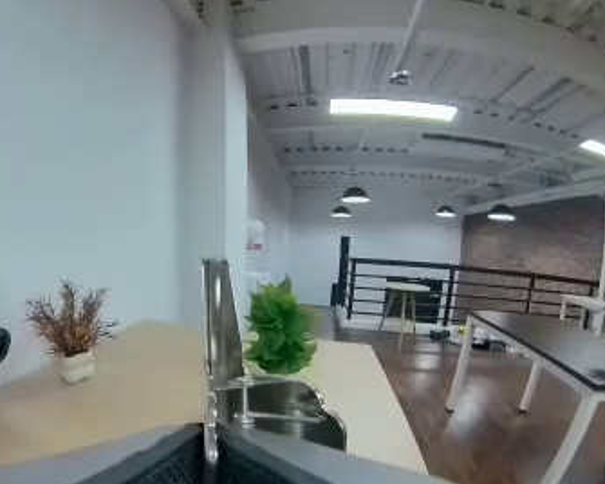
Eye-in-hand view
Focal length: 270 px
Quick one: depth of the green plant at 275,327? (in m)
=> Approx. 0.553 meters.
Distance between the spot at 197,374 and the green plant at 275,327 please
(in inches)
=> Approx. 12.5 inches.
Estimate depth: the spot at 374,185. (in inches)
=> Approx. 225.5 inches.
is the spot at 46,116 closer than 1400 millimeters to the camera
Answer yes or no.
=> Yes.
